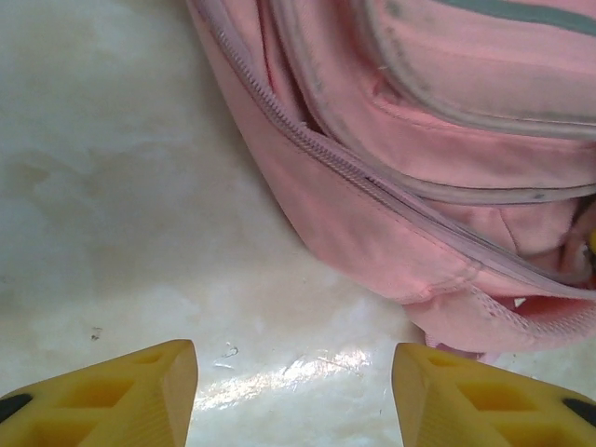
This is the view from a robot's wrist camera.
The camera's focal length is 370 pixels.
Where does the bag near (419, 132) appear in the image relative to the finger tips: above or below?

above

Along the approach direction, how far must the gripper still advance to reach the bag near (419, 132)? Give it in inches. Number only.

3.6

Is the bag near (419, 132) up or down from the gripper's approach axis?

up

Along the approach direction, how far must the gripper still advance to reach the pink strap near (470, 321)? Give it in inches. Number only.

2.3

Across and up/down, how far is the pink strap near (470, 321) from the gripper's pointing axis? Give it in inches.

right by 3.1, down by 1.4

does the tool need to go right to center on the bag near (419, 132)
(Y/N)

Y

